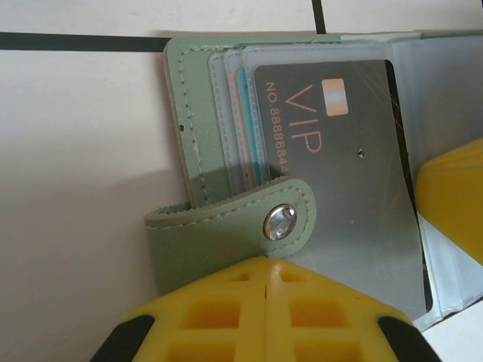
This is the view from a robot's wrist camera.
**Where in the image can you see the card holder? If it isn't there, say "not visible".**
189,151

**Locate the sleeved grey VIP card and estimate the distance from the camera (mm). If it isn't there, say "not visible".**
345,187, 107 mm

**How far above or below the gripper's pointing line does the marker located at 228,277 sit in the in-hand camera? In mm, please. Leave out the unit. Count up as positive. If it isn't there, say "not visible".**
not visible

